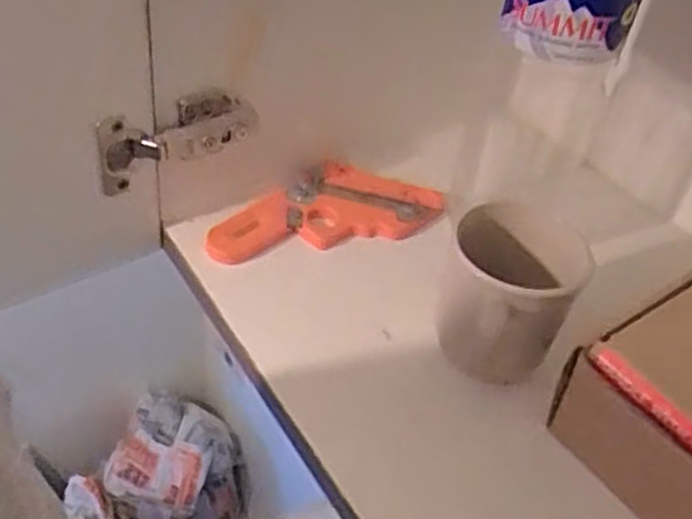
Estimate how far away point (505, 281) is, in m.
0.406
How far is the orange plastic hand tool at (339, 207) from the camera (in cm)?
57.9
